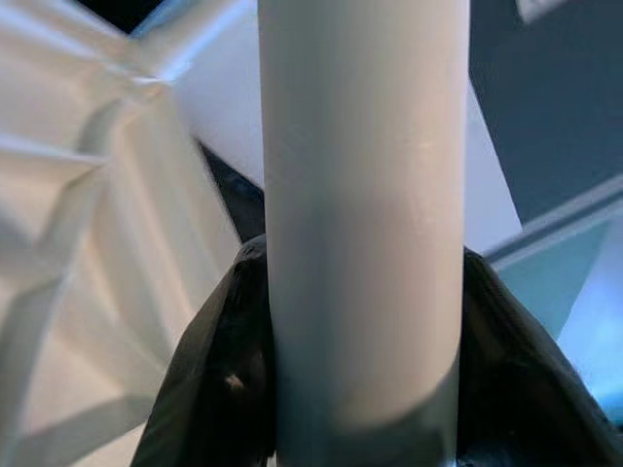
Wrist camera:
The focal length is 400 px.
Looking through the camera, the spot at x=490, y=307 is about 6.4 cm away.
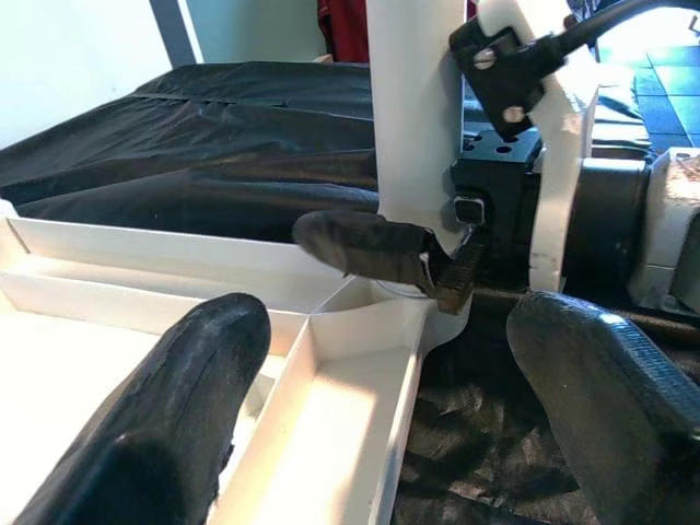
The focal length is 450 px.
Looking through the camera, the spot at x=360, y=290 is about 19.2 cm away.
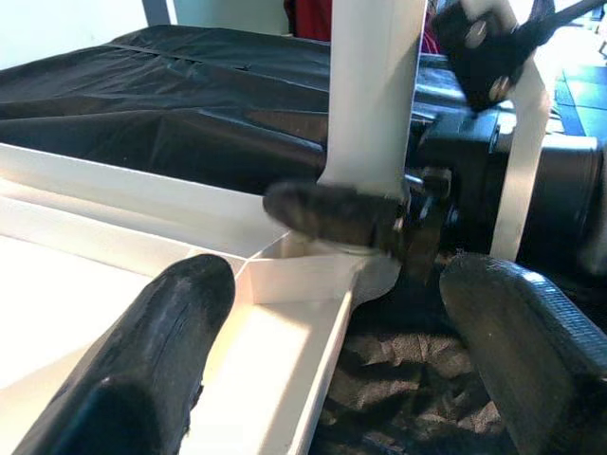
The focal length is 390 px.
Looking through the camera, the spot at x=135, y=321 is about 6.6 cm away.
